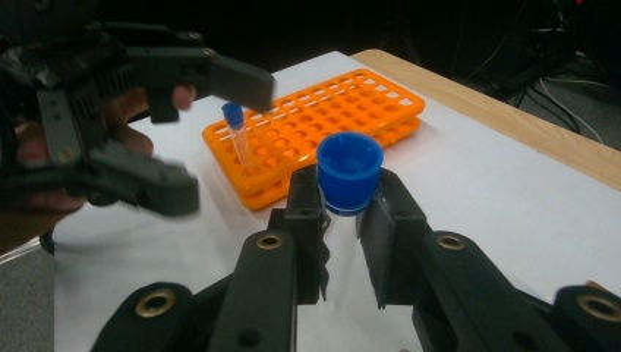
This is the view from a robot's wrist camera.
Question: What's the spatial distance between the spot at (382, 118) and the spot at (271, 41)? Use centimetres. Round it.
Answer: 93

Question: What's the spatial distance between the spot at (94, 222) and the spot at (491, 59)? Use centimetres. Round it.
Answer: 158

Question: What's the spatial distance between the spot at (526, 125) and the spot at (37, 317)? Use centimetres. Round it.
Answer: 141

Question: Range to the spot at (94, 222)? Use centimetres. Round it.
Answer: 35

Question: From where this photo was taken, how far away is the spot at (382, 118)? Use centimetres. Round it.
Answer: 36

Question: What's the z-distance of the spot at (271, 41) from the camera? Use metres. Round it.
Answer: 1.16

